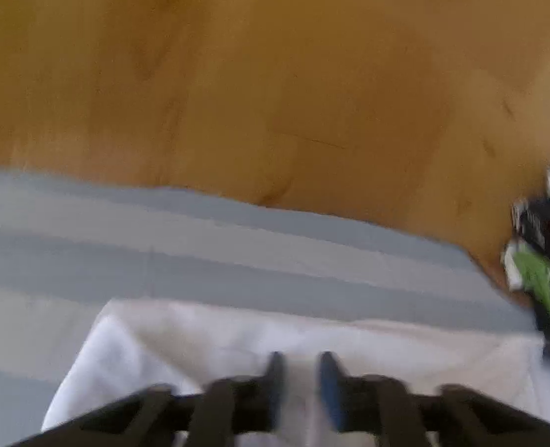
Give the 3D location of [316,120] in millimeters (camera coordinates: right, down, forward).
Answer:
(39, -105, 359)

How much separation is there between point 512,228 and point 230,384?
50.9 centimetres

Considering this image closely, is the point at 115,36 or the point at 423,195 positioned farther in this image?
the point at 423,195

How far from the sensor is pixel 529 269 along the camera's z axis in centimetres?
36.7

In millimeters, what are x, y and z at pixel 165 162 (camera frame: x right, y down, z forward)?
(-110, -63, 357)

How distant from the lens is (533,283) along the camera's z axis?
35.8cm

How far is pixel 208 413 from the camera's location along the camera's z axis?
77mm

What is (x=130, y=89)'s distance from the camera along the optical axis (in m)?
0.314

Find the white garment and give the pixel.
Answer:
(347, 346)

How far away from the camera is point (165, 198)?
31.2 centimetres

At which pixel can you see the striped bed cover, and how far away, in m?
(49, 252), 0.221 m

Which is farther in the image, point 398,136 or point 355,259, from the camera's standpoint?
point 398,136

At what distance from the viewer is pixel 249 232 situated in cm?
30.8

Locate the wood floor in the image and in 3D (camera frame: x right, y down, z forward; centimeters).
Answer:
[247,83], at (-2.7, -13.3, 33.1)

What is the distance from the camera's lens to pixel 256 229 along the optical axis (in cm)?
31.4

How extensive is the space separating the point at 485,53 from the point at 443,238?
0.248 metres

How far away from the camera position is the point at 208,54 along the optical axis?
1.022 ft

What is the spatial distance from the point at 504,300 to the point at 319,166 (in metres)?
0.247

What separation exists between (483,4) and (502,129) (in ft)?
0.521

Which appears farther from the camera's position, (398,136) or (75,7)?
(398,136)
